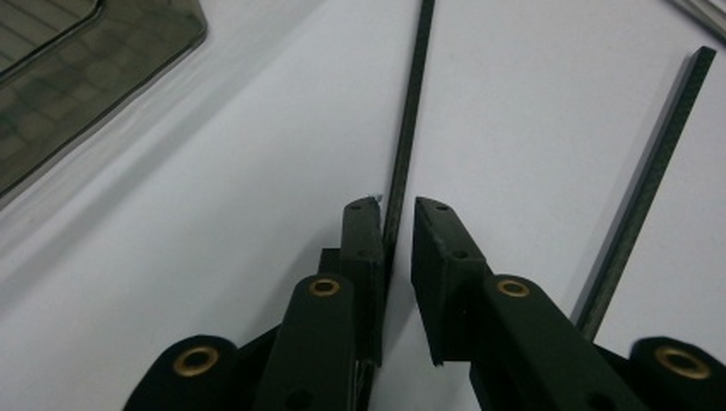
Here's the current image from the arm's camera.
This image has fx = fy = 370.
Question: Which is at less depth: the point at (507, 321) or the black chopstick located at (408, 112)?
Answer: Going with the point at (507, 321).

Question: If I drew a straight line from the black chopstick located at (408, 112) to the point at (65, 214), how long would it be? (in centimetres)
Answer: It's about 12.6 cm.

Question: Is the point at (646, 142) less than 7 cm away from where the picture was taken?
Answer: nope

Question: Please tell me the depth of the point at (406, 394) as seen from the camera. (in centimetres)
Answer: 10.3 cm from the camera.

